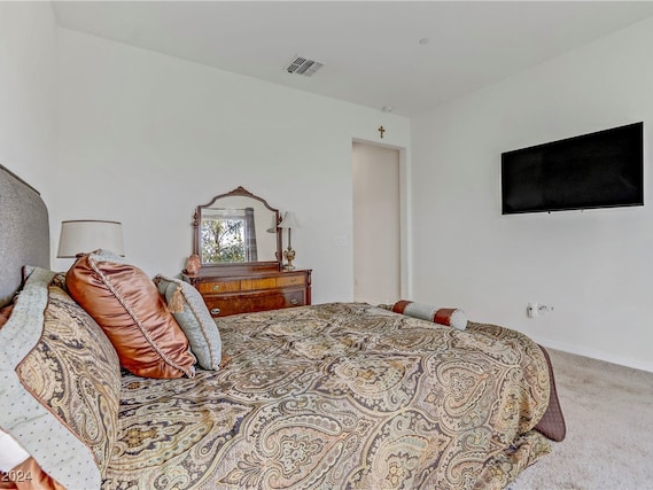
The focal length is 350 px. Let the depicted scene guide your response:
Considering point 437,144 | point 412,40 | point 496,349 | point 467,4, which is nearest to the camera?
point 496,349

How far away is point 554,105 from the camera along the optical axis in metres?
3.43

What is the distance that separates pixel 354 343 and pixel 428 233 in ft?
11.6

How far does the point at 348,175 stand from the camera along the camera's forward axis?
449 cm

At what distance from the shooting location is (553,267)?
3.44 m

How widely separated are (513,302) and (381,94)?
2850mm

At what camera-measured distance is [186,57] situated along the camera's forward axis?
3424 millimetres

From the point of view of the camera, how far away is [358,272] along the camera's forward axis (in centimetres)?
600

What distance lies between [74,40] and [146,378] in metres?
3.20

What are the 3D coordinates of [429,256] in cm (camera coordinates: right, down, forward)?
(142, 16, 476)

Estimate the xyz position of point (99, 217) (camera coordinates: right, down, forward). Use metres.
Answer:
(-1.97, -0.24, 3.09)

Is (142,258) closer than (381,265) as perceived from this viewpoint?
Yes

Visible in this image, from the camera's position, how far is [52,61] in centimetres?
267

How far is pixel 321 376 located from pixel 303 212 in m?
3.09

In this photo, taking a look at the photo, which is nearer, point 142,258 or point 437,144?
point 142,258

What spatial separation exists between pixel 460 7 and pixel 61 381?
10.6ft

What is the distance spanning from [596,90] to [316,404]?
148 inches

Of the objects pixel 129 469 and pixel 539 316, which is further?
pixel 539 316

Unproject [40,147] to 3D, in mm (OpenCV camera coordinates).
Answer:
(-1801, -616, 2250)

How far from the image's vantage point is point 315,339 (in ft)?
5.39

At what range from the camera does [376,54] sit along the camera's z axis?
3.33 metres

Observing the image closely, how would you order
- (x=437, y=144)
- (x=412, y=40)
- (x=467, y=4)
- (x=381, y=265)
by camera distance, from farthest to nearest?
1. (x=381, y=265)
2. (x=437, y=144)
3. (x=412, y=40)
4. (x=467, y=4)

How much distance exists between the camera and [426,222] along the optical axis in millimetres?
4802
